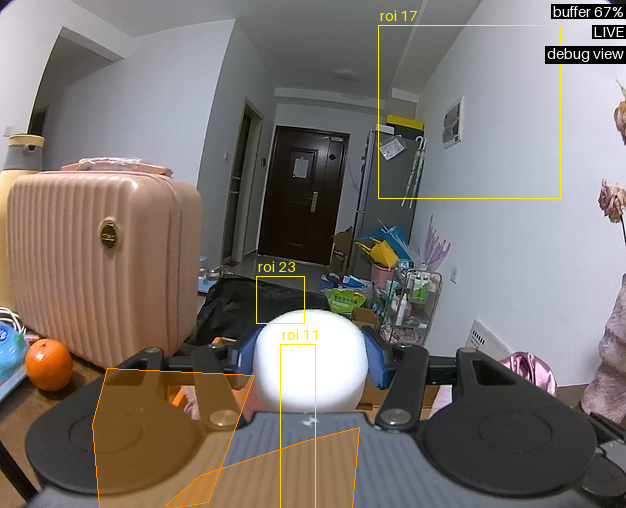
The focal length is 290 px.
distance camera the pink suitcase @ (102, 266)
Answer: 24.2 cm
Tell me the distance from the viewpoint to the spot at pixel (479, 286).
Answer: 127.8 cm
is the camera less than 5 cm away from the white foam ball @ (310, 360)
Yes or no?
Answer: no
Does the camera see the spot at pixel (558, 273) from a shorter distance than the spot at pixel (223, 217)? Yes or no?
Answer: yes
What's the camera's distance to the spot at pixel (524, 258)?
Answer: 92.8 cm
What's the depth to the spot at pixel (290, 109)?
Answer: 433.8 cm
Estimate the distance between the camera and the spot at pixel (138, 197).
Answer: 23.3 cm
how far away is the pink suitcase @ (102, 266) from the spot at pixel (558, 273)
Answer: 112.1 cm
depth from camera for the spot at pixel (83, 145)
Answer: 239.3 cm
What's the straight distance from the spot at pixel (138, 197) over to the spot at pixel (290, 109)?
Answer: 476.9 cm
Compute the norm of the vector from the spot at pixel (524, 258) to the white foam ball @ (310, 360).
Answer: 116.6 cm
